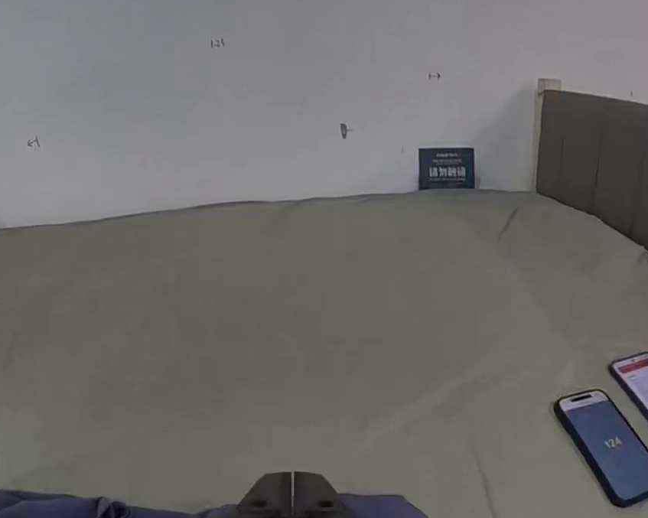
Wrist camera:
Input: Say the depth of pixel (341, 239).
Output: Roughly 887mm.
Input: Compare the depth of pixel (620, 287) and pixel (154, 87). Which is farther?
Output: pixel (154, 87)
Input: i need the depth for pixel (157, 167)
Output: 1223mm from the camera.
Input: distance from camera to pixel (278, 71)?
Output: It's roughly 1147mm from the lens.
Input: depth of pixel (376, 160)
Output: 1261mm, roughly.
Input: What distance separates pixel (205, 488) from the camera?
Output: It's 347mm away.
